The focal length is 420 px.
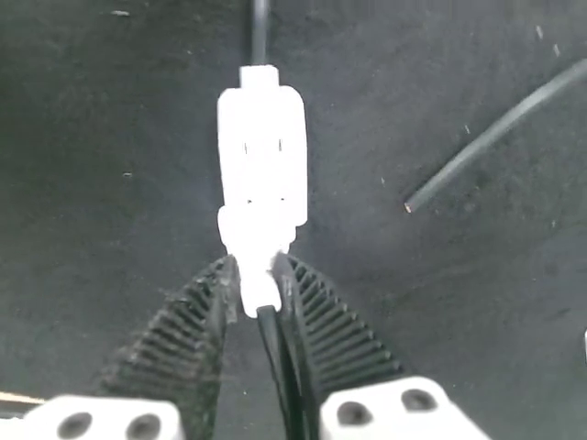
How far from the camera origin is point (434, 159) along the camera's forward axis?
0.548ft

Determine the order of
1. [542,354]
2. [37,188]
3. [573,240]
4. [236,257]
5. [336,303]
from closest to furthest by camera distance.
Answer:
[336,303] < [236,257] < [37,188] < [573,240] < [542,354]

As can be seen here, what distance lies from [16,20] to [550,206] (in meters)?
0.22

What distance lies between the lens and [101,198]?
161 mm

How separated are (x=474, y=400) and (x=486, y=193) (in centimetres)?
11.2

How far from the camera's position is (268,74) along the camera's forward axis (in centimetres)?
14.1

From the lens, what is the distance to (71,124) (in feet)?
0.49

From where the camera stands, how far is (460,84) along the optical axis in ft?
0.52

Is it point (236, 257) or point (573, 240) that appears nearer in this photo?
point (236, 257)

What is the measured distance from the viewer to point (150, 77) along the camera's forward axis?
0.15 meters

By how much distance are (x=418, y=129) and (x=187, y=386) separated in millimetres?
126

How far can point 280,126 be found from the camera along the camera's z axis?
141 mm

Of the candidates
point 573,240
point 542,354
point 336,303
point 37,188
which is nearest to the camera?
point 336,303

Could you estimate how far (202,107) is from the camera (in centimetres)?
15.2

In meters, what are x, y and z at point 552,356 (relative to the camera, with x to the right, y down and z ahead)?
(0.132, 0.071, 0.208)

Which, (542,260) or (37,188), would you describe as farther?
(542,260)

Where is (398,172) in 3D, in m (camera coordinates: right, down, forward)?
(0.044, -0.017, 0.168)

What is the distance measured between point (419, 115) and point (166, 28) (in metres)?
0.10

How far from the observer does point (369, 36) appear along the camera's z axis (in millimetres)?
149

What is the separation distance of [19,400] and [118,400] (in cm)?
15.4

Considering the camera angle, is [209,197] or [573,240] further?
[573,240]

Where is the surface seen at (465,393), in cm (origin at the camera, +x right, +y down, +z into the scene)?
(9.0, 9.1, 21.2)
